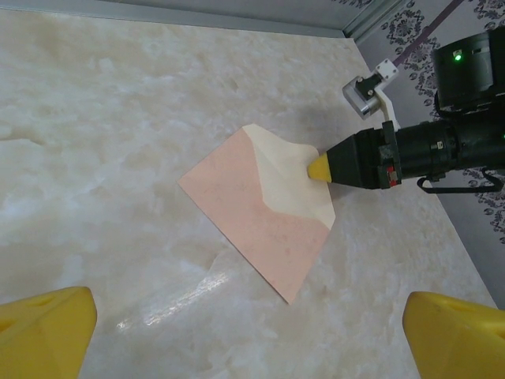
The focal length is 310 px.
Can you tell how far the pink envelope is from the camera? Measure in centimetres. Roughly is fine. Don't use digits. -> thirty-one centimetres
